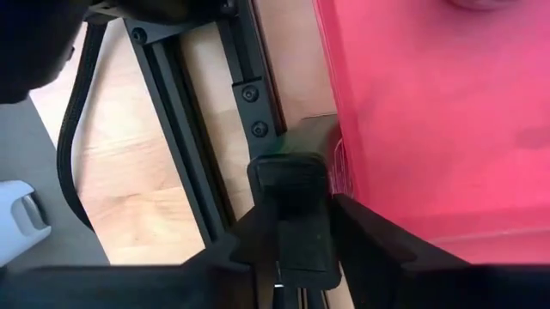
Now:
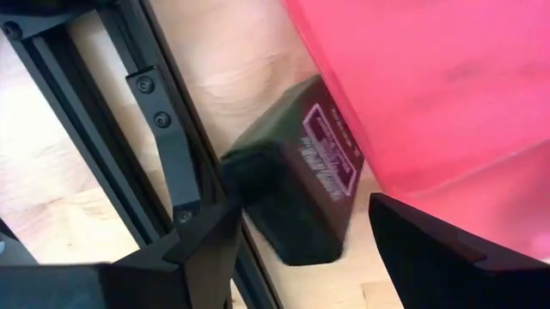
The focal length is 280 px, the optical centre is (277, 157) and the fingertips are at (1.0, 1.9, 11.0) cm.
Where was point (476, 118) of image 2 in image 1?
out of view
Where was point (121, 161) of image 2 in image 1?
[205, 164]
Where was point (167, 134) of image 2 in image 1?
[261, 143]
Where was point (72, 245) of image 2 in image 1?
[139, 240]
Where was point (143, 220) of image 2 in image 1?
[215, 221]
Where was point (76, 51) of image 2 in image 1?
[183, 58]
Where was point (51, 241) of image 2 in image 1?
[121, 234]
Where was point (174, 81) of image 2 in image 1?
[274, 93]
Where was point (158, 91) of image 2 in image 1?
[261, 101]
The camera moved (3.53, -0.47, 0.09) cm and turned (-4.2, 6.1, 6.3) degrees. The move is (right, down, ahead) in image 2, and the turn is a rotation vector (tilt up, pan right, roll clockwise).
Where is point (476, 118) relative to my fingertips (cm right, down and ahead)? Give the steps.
Match in image 1: out of view, so can't triangulate
Depth ≈ 16.9 cm
Right of the camera ≈ 12.2 cm
Down from the camera ≈ -2.4 cm
From the fingertips = (right, down, depth) - fingertips = (12.2, -2.4, 16.9) - (1.0, 1.9, 11.0) = (11.2, -4.3, 5.9) cm
Is that point where the fingertips would close? no
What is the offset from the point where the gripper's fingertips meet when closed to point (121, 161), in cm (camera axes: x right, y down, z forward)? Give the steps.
Match in image 1: (205, 164)
Lens distortion: small
Without the rotation = (205, 164) rotated by (4.2, -6.1, -6.3) degrees = (172, 153)
Parallax in x = 172 - 121 = 51 px
Pixels from centre = 172 - 277 = -105 px
Depth = (focal length * move right - pixels from centre * move ahead) / parallax = (280 * 3.53 - (-105) * 0.09) / 51 = (988.4 - (-9.45)) / 51 = 997.85 / 51 = 19.6 cm
Right of the camera = (x - centre x) * depth / focal length = (121 - 277) * 19.6 / 280 = -10.9 cm
Down from the camera = (y - centre y) * depth / focal length = (161 - 157) * 19.6 / 280 = 0.3 cm
From the fingertips = (right, down, depth) - fingertips = (-10.9, 0.3, 19.6) - (1.0, 1.9, 11.0) = (-11.9, -1.6, 8.6) cm
Is that point where the fingertips would close? no
